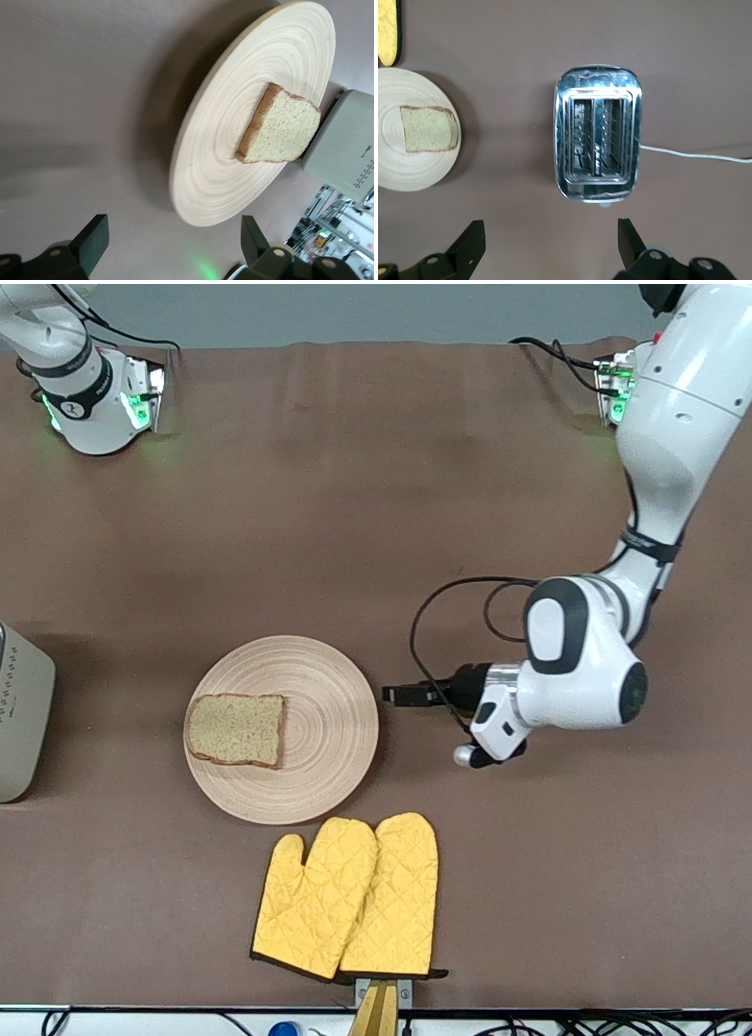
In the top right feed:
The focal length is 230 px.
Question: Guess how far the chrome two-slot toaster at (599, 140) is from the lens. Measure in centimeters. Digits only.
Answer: 39.9

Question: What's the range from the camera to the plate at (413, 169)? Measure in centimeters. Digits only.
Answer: 58.0

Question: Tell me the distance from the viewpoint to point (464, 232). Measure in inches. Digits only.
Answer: 5.1

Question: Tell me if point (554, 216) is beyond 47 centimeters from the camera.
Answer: yes

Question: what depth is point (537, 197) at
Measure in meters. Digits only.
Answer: 0.608

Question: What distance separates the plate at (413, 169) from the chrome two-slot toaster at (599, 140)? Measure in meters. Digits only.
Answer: 0.495

